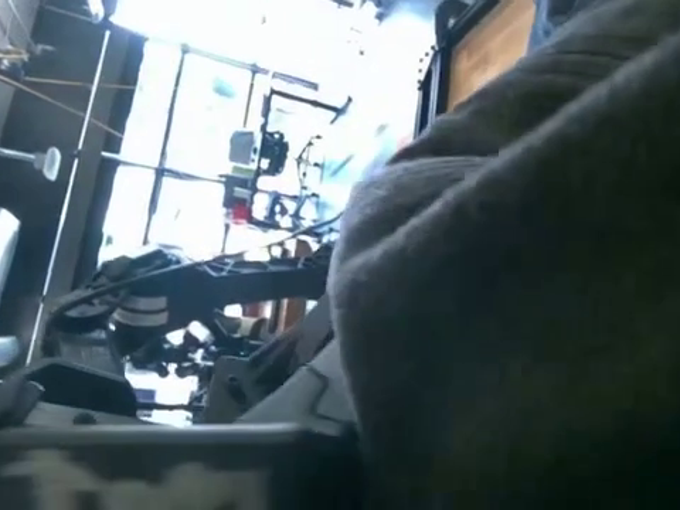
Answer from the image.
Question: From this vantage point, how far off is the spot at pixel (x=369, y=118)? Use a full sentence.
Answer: From where the picture was taken, the spot at pixel (x=369, y=118) is about 3.5m away.

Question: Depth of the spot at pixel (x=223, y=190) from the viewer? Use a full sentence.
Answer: Along the camera's viewing axis, the spot at pixel (x=223, y=190) is 3.7m out.

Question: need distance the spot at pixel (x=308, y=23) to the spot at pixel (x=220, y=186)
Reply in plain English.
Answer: Straight-line distance, the spot at pixel (x=308, y=23) to the spot at pixel (x=220, y=186): 1.6m.

